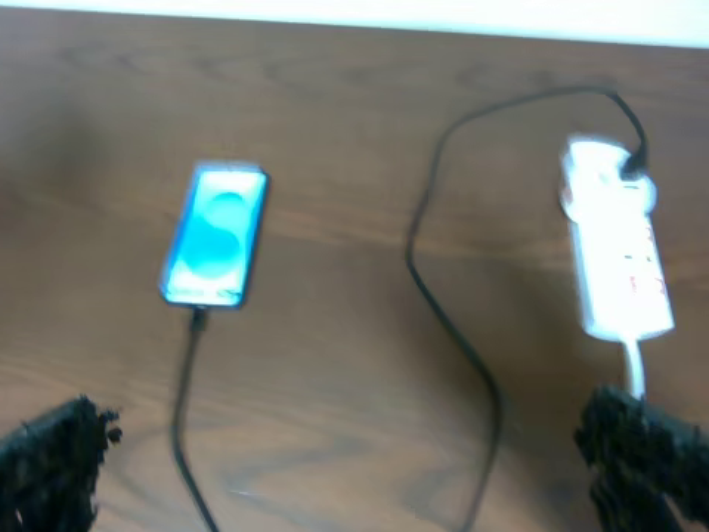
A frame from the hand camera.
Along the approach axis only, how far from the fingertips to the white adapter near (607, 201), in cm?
Approx. 33.1 cm.
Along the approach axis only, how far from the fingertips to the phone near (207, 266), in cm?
Approx. 33.3 cm.
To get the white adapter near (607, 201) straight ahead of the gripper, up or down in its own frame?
The gripper should go down.
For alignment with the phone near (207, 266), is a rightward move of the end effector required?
No
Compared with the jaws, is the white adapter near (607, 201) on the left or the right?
I'd say right.
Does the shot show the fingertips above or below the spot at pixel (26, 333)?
In the shot, the fingertips are below the spot at pixel (26, 333).
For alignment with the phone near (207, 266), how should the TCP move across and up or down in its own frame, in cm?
It's 11.6 cm to the left and 11.6 cm down in the gripper's frame.
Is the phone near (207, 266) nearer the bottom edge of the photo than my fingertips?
No.
